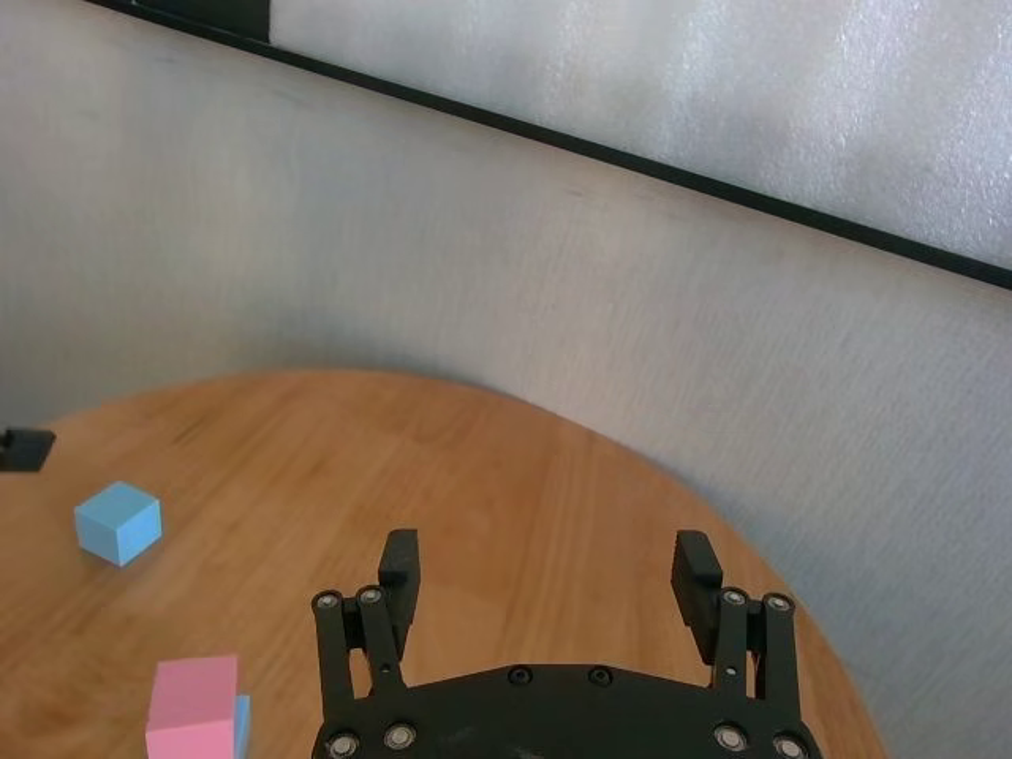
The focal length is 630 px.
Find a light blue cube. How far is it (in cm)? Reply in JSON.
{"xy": [117, 522], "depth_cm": 34.5}
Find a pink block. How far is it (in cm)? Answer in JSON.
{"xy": [192, 718], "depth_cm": 23.7}
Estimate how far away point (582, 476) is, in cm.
52.6
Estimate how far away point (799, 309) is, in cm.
47.1
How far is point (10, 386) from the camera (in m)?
1.11
